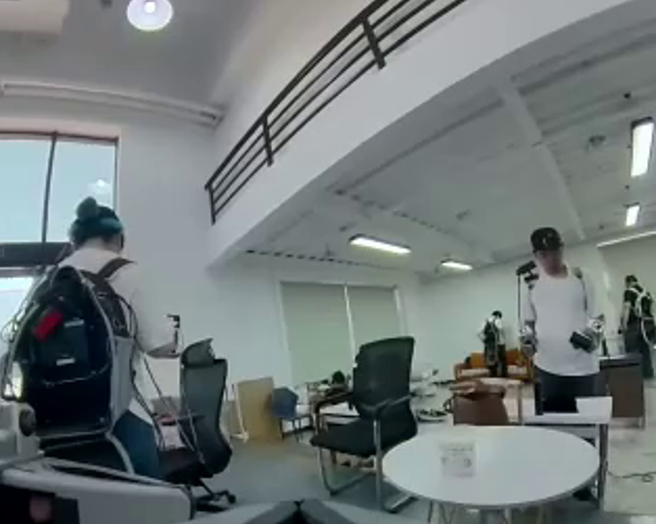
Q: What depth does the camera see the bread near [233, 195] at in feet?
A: Bread not found
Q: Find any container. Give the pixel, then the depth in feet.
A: [458, 458], 1.7 ft
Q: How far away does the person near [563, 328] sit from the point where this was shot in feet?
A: ~5.5 ft
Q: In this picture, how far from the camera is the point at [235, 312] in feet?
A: ~14.6 ft
